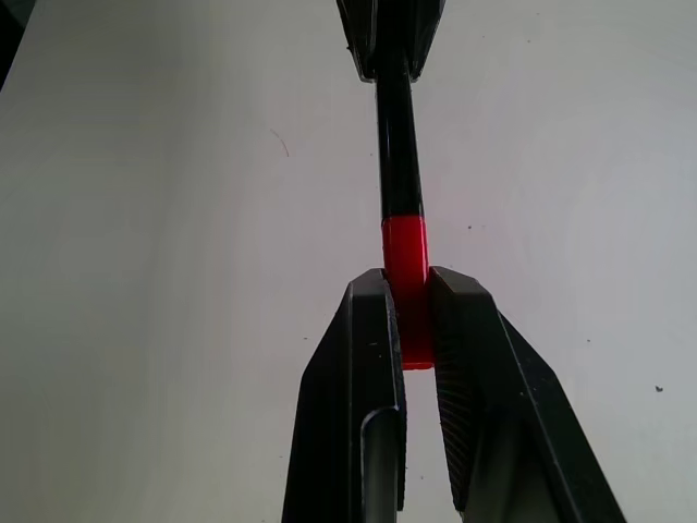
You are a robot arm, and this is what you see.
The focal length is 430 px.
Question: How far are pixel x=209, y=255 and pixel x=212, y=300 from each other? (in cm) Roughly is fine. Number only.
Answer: 2

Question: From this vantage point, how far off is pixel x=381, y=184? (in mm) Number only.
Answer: 103

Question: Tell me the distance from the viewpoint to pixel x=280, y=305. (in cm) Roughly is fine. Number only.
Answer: 15

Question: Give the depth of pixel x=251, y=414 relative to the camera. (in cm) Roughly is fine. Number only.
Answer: 14

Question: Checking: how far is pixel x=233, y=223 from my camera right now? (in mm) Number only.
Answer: 165

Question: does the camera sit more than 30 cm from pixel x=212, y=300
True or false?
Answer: False

